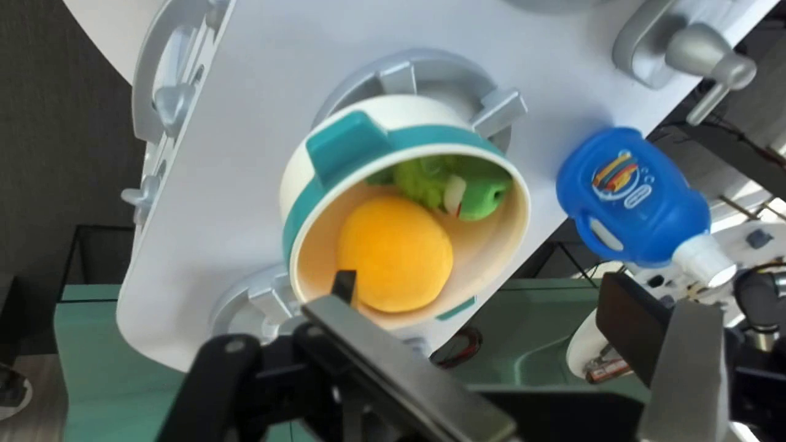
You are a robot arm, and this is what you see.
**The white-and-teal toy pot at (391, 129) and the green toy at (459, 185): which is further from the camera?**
the green toy

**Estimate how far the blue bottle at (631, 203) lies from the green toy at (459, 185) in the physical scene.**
0.133 metres

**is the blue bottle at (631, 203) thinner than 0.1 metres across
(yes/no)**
yes

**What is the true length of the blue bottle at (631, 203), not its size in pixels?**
0.109 metres

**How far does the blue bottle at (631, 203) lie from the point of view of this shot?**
0.284 metres

